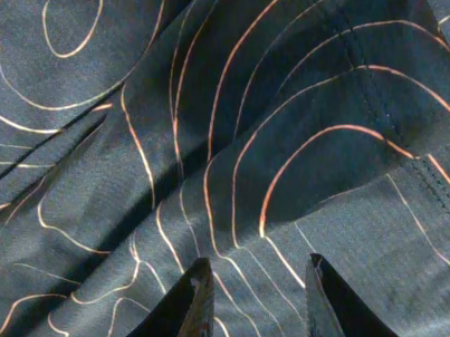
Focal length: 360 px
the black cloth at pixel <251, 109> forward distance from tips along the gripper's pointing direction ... 0.03 metres.
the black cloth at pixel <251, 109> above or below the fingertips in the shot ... Above.
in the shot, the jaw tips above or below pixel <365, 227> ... Below.
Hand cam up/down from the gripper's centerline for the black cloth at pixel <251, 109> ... Up.
